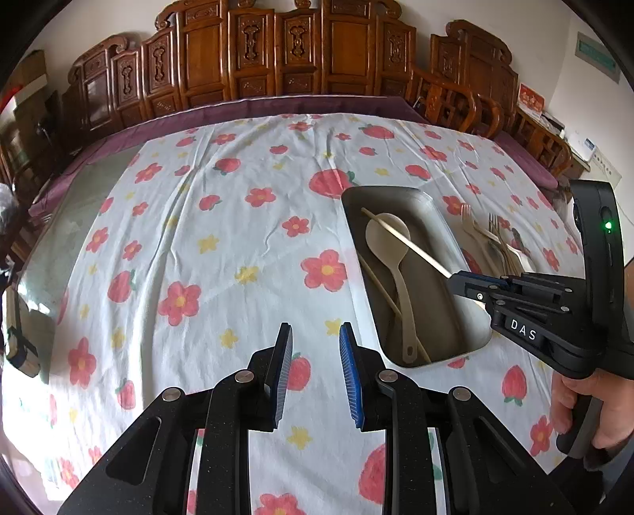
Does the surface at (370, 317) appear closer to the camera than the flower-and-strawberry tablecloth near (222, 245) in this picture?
yes
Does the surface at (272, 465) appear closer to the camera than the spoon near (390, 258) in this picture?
yes
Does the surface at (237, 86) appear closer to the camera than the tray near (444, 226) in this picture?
no
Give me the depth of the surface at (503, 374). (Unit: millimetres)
roughly 204 millimetres
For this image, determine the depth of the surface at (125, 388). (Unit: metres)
roughly 0.180 metres
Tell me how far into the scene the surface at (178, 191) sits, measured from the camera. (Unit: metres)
roughly 0.347 metres
